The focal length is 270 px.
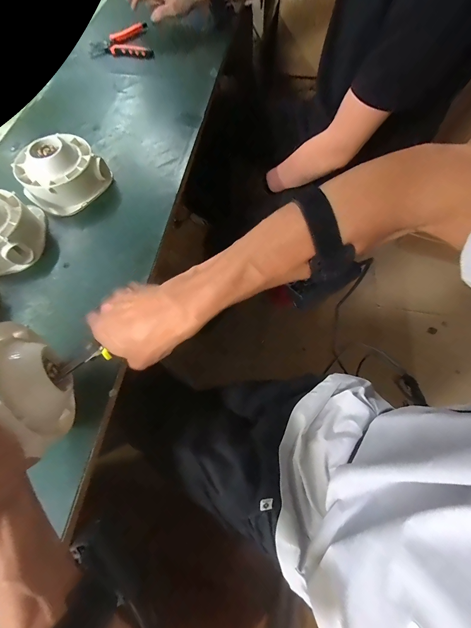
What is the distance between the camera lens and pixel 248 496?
40.8 centimetres

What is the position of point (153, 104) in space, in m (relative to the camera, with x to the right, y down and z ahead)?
(-0.177, -0.451, 0.580)

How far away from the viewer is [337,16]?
60.6 cm

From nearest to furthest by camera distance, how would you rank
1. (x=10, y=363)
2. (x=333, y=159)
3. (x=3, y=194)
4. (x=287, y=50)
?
(x=10, y=363) → (x=3, y=194) → (x=333, y=159) → (x=287, y=50)

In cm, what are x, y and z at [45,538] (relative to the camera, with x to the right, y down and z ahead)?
(-14.9, 17.6, 21.1)

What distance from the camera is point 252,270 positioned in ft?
0.70

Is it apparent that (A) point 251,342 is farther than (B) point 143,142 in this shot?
Yes

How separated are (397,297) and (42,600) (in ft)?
4.47

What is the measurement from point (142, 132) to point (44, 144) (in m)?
0.19

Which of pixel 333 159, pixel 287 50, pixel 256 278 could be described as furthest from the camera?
pixel 287 50

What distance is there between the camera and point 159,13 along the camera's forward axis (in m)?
0.63

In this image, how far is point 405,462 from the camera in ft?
0.77

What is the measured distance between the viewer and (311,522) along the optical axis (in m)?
0.38

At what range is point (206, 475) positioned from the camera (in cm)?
41.6

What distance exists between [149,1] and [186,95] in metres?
0.29

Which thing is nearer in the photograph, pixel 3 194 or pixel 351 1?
pixel 3 194

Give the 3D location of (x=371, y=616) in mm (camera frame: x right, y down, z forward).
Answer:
(105, 232, 207)

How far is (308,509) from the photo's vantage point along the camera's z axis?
389 millimetres

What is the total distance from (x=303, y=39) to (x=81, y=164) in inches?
35.44

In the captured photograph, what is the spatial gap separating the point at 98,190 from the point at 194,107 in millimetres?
284

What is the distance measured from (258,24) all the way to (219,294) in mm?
2252

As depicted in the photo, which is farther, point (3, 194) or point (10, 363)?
point (3, 194)

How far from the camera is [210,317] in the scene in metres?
0.22
